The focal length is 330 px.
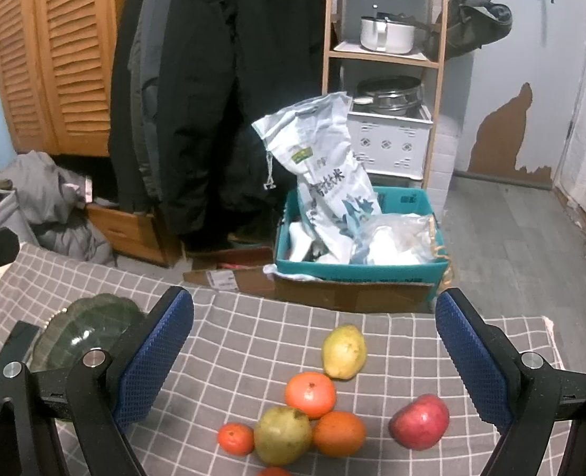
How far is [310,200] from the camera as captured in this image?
0.67 m

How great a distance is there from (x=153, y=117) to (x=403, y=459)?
0.78m

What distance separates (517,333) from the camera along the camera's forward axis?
1.388 ft

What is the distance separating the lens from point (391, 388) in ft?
1.35

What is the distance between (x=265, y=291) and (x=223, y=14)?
0.70m

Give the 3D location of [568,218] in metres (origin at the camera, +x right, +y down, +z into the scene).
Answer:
(1.429, -0.057, 1.251)

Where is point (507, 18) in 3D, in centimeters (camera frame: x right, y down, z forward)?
(51.1, -51.3, 52.0)

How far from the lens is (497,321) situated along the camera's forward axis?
0.45m

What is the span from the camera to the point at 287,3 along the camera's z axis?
677 mm

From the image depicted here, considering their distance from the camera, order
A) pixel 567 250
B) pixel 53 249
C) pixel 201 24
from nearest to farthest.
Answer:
pixel 201 24, pixel 53 249, pixel 567 250

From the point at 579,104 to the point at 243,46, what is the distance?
5.640 ft

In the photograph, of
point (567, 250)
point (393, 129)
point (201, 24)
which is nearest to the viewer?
point (201, 24)

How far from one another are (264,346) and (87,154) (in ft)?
2.75

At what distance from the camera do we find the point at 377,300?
0.68 m

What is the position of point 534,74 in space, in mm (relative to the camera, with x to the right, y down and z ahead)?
(1191, -781, 1128)

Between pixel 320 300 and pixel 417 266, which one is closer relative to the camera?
pixel 417 266

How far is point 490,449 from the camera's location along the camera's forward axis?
0.31m

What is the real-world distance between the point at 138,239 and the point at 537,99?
1903 millimetres

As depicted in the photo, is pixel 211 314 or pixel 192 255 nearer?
pixel 211 314

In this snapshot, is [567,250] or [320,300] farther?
[567,250]

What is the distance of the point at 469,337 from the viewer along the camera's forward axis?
82 mm

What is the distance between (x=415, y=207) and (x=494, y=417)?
0.79m

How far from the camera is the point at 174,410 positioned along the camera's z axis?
37.0cm
